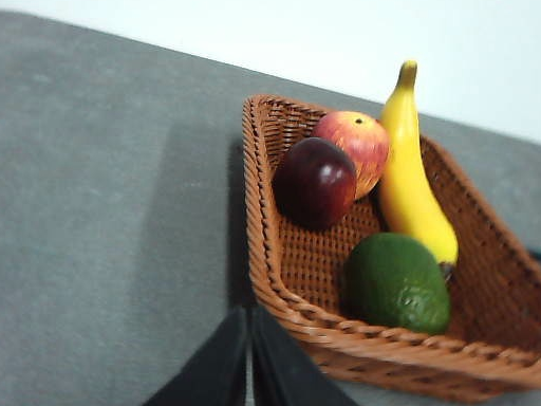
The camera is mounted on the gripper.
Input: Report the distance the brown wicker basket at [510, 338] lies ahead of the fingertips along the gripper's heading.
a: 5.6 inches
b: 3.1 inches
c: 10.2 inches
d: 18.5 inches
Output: a
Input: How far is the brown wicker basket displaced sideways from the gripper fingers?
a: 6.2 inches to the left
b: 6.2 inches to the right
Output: b
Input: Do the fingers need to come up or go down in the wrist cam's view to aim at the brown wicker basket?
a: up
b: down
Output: b
